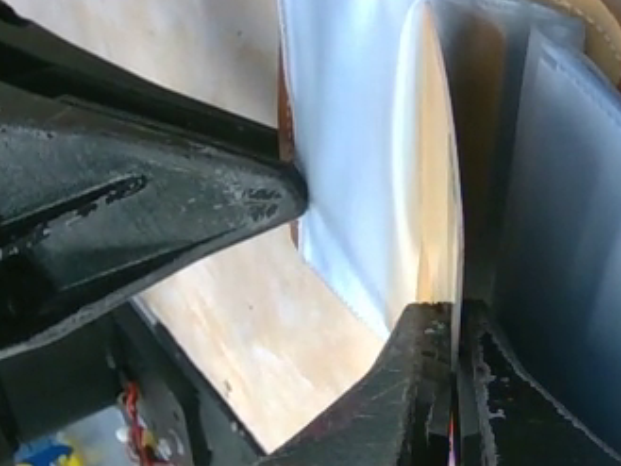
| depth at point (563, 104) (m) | 0.109 |
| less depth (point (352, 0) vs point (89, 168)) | point (352, 0) |
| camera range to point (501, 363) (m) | 0.105 |
